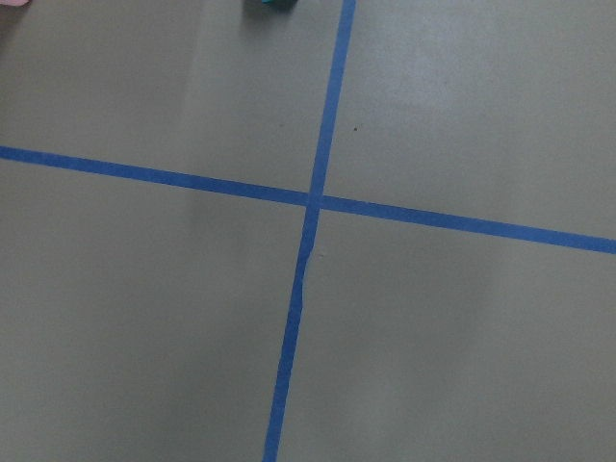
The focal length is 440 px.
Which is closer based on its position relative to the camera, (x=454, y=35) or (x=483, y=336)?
(x=483, y=336)

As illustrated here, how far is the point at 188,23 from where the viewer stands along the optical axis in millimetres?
341

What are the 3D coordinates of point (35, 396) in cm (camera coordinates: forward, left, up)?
(32.0, 19.8, -12.0)

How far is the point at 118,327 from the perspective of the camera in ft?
1.055

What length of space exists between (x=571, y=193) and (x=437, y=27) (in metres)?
0.155

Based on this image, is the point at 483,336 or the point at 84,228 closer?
the point at 483,336

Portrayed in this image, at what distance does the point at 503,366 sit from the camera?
1.004ft

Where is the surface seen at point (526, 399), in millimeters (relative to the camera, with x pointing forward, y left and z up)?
(303, -148, -116)

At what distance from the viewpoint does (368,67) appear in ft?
1.085

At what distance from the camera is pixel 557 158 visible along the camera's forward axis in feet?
1.042

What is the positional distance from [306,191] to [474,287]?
0.137 meters

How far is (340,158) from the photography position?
12.81 inches

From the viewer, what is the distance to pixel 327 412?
30.9 centimetres

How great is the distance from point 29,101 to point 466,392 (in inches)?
15.25

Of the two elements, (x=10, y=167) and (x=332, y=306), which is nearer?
(x=332, y=306)

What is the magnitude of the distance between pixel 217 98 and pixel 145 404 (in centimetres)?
22.8

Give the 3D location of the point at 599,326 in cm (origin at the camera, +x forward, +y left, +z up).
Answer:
(30.5, -20.0, -6.7)

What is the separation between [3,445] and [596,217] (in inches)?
17.83

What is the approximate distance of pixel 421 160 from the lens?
1.057 feet

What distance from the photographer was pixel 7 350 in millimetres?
324

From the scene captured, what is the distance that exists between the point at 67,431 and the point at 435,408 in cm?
26.0
